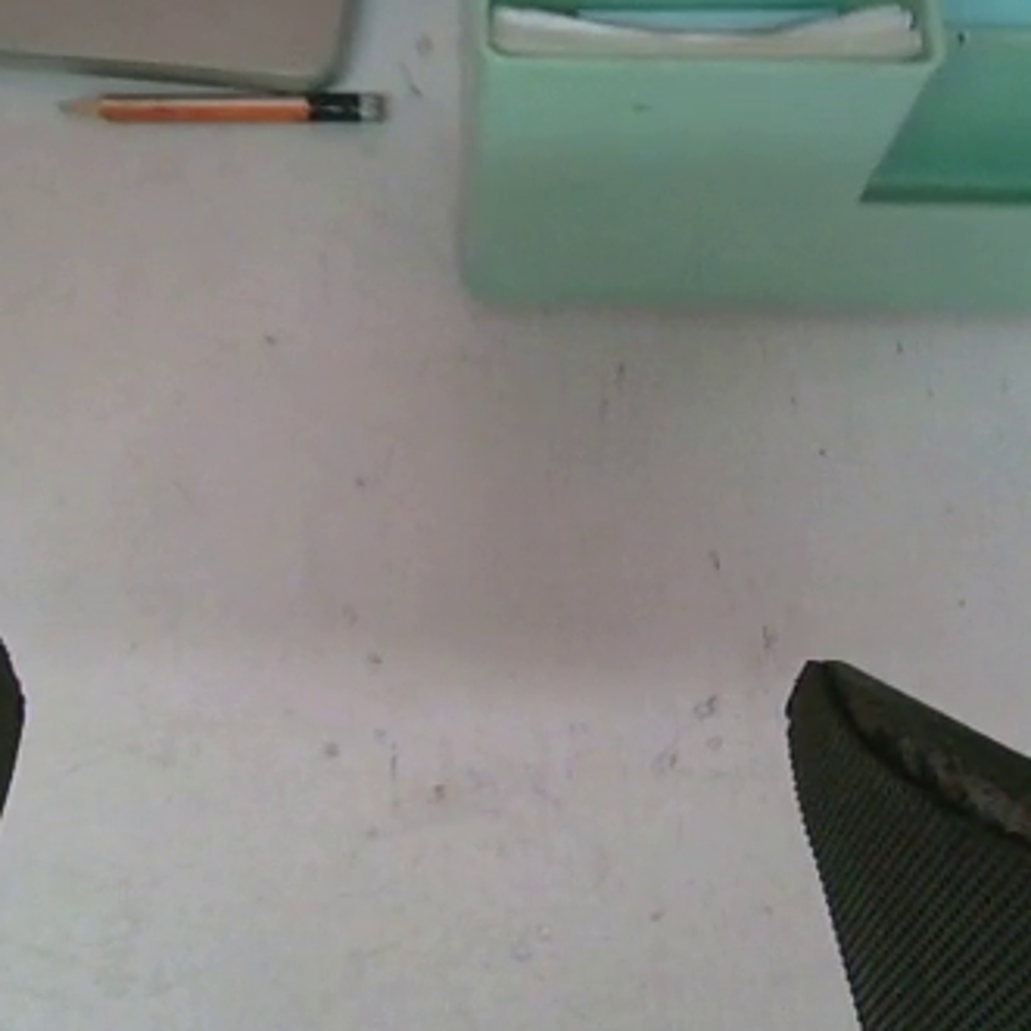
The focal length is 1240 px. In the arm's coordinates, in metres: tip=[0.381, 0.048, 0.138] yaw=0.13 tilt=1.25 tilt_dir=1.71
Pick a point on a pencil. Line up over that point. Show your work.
Pencil: at (219, 110)
Going straight down, the gripper lands at: (414, 826)
Error right in the picture ≈ -0.053 m
Error up in the picture ≈ 0.180 m
Picture right, in the arm's axes = (cos(yaw), sin(yaw)) = (cos(0.13), sin(0.13)) = (0.992, 0.130)
Picture up, in the arm's axes = (-sin(yaw), cos(yaw)) = (-0.130, 0.992)
Move = error right × picture right + error up × picture up = -0.053 × (0.992, 0.130) + 0.180 × (-0.130, 0.992) = (-0.076, 0.172) m
Target = tip + move = (0.381, 0.048) + (-0.076, 0.172) = (0.305, 0.220) m
Length of the move = √((-0.076)² + 0.172²) = 0.188 m
Already lined up (within 0.02 m)? 0.188 ≥ 0.02, so no
